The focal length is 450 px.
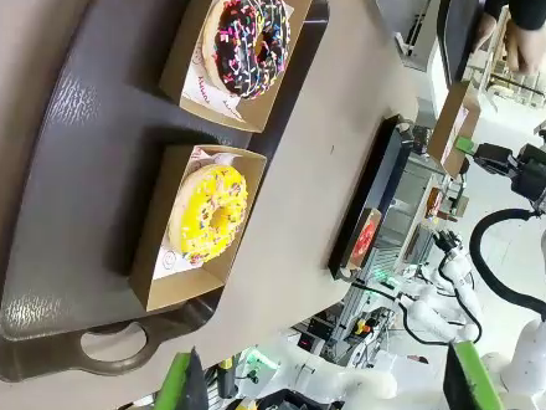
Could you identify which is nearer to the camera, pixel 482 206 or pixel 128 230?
pixel 128 230

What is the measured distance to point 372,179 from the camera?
922 millimetres

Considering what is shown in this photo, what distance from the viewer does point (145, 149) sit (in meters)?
0.346

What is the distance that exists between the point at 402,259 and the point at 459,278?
42.4 centimetres

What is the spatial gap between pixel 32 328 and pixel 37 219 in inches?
3.46

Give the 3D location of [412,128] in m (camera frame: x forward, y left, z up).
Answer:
(1.098, -0.353, 0.196)

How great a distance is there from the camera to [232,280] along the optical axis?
571 mm

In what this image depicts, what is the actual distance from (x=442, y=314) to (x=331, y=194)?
249.6 cm

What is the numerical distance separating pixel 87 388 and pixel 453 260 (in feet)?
8.875

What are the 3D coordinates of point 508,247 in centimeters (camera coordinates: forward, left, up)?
(465.6, -268.5, -49.1)

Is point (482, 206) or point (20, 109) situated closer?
point (20, 109)

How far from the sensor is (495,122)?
428.3 centimetres

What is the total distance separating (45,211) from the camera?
0.278m

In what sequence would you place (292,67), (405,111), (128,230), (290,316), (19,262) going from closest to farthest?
1. (19,262)
2. (128,230)
3. (292,67)
4. (290,316)
5. (405,111)

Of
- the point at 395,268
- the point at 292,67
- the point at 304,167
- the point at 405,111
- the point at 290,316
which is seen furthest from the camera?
the point at 395,268

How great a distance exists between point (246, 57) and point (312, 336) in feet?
8.594

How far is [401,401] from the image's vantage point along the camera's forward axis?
999 millimetres

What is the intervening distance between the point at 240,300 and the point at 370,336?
254.6cm

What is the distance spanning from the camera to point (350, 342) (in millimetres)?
2762

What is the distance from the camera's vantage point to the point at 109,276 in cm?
35.9

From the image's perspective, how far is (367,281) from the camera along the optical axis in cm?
266.3

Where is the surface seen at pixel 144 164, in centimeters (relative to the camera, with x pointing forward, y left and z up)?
(35.0, 10.3, 3.2)

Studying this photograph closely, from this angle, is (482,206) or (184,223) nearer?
(184,223)
